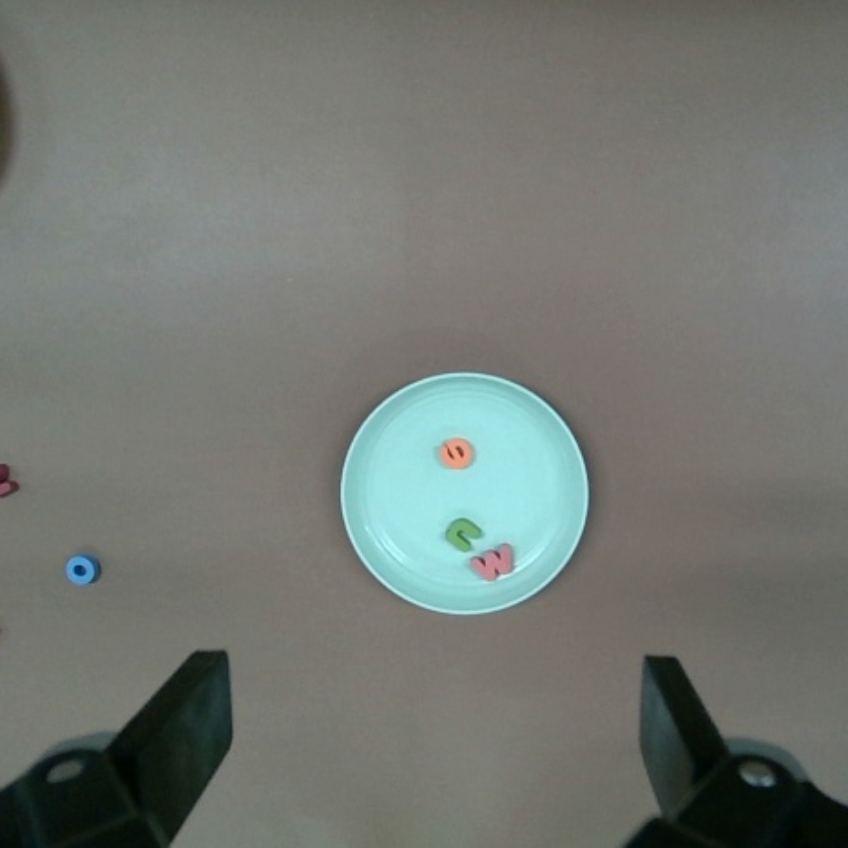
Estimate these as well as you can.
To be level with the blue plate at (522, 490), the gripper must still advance 41.2 centimeters.
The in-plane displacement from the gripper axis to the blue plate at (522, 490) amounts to 4.3 centimeters to the right and 4.9 centimeters down.
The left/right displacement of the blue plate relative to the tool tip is 4.3 centimeters to the right.
